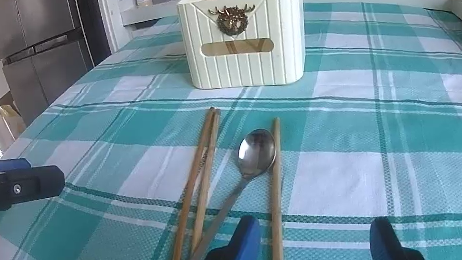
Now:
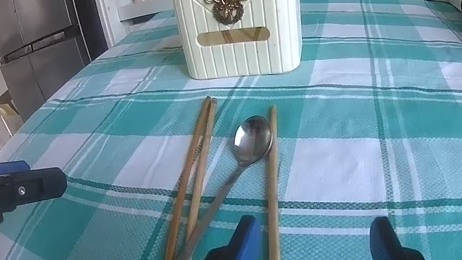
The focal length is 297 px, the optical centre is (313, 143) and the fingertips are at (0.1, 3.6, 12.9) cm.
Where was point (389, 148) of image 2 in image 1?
[390, 162]
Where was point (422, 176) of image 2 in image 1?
[422, 191]
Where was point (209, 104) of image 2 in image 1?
[213, 115]
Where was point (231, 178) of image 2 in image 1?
[236, 190]
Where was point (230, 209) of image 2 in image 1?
[234, 221]
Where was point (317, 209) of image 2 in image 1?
[320, 223]
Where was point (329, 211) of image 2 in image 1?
[332, 225]
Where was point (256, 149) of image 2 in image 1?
[260, 162]
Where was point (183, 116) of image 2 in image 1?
[186, 126]
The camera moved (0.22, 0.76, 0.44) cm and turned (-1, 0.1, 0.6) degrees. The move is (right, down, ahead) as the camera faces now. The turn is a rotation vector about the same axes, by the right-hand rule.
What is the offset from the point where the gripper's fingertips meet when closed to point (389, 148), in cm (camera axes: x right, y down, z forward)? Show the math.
In image 1: (390, 162)
Lens distortion: small
With the camera's turn undone = (390, 162) rotated by (1, -0.1, -0.6) degrees = (390, 156)
Disparity in y = 156 - 148 = 8 px, too small to triangulate
Depth by eye ≈ 26.2 cm
Right of the camera = (x - centre x) × depth / focal length = (389 - 313) × 26.2 / 297 = 6.7 cm
Down from the camera = (y - centre y) × depth / focal length = (148 - 143) × 26.2 / 297 = 0.4 cm
Offset = (right, down, depth) - fingertips = (6.7, 0.4, 26.2) - (0.1, 3.6, 12.9) = (6.6, -3.2, 13.3) cm
Would the fingertips close on that exact spot? no
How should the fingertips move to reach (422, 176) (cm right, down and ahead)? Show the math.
In image 1: (422, 191)
Lens distortion: small
With the camera's turn undone = (422, 191) rotated by (1, -0.1, -0.6) degrees = (422, 185)
Disparity in y = 185 - 176 = 9 px, too small to triangulate
Depth by eye ≈ 23.1 cm
Right of the camera ≈ 8.9 cm
Down from the camera ≈ 2.7 cm
Offset = (right, down, depth) - fingertips = (8.9, 2.7, 23.1) - (0.1, 3.6, 12.9) = (8.8, -0.9, 10.2) cm
Would the fingertips close on that exact spot? no
